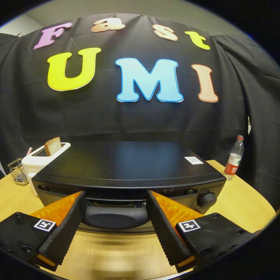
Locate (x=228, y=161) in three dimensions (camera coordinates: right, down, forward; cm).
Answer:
(39.3, 10.1, 45.2)

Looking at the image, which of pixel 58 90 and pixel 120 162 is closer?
pixel 120 162

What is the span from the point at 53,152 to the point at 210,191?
0.44 meters

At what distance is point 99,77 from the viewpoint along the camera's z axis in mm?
546

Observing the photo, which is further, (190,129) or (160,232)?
(190,129)

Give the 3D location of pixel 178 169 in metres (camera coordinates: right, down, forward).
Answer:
(0.067, 0.056, 0.206)

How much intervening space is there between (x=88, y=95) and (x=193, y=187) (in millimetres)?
603

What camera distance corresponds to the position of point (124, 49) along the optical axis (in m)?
0.55

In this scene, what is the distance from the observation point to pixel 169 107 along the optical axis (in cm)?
63.6

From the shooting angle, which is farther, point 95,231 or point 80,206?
point 95,231

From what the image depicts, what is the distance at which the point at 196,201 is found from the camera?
0.581 feet

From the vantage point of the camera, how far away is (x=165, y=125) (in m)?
0.65

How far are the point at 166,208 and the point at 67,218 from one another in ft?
0.28

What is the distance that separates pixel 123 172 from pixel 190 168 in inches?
4.62

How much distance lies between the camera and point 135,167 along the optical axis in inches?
8.18

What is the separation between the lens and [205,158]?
0.75 m

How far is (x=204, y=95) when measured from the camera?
2.180 feet
